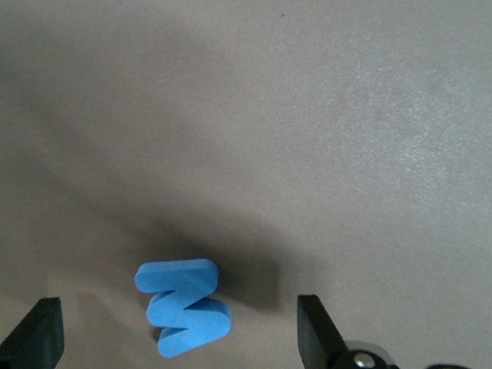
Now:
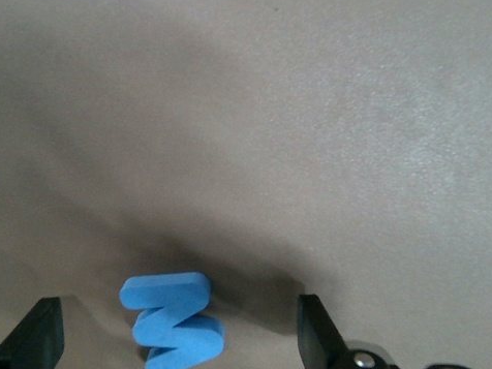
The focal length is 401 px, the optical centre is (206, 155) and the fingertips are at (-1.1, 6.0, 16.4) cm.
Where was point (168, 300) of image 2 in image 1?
[179, 284]
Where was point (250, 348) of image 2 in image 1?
[254, 329]
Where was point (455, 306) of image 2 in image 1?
[445, 292]
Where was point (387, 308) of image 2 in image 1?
[381, 293]
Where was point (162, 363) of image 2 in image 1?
[173, 342]
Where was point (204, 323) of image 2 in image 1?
[212, 305]
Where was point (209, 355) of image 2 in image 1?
[217, 335]
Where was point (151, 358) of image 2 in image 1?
[163, 337]
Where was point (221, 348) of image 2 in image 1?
[228, 329]
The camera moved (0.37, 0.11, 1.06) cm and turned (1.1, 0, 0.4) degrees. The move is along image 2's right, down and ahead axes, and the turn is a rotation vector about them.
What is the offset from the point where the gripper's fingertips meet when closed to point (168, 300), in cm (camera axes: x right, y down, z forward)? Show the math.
Same point in image 1: (179, 284)
Lens distortion: small
Without the rotation = (179, 284) rotated by (-1.1, 0, -0.4) degrees = (180, 293)
Disparity in x = 180 - 168 = 12 px
Pixels from centre = 180 - 206 = -26 px
Depth = (focal length * move right - pixels from centre * move ahead) / disparity = (401 * 0.37 - (-26) * 1.06) / 12 = (148.37 - (-27.56)) / 12 = 175.93 / 12 = 14.7 cm
Right of the camera = (x - centre x) * depth / focal length = (168 - 206) * 14.7 / 401 = -1.4 cm
Down from the camera = (y - centre y) * depth / focal length = (300 - 155) * 14.7 / 401 = 5.3 cm
Offset = (right, down, depth) - fingertips = (-1.4, 5.3, 14.7) - (-1.1, 6.0, 16.4) = (-0.3, -0.7, -1.7) cm
Between the fingers? yes
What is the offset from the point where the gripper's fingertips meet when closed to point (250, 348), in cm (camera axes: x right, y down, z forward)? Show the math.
Same point in image 1: (254, 329)
Lens distortion: small
Without the rotation = (254, 329) rotated by (-1.1, 0, -0.4) degrees = (256, 338)
Disparity in y = 338 - 348 = -10 px
Pixels from centre = 338 - 155 = 183 px
Depth = (focal length * move down - pixels from centre * move ahead) / disparity = (401 * 0.11 - 183 * 1.06) / (-10) = (44.11 - 193.98) / (-10) = -149.87 / (-10) = 15.0 cm
Right of the camera = (x - centre x) * depth / focal length = (250 - 206) * 15.0 / 401 = 1.6 cm
Down from the camera = (y - centre y) * depth / focal length = (348 - 155) * 15.0 / 401 = 7.2 cm
Offset = (right, down, depth) - fingertips = (1.6, 7.2, 15.0) - (-1.1, 6.0, 16.4) = (2.7, 1.2, -1.4) cm
Between the fingers? maybe
